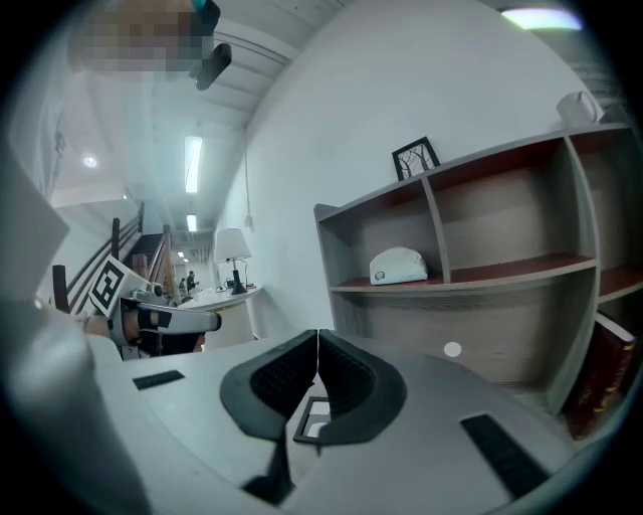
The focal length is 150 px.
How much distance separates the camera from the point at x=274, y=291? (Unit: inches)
Somewhere near 43.0 in.
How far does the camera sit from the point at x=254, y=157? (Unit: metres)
I'd estimate 1.250 m.
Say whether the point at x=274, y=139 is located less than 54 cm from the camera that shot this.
no
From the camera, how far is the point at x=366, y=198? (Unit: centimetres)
Looks like 34.1 cm.
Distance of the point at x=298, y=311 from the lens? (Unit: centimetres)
I'd estimate 87.4 cm.
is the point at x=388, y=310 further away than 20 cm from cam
yes
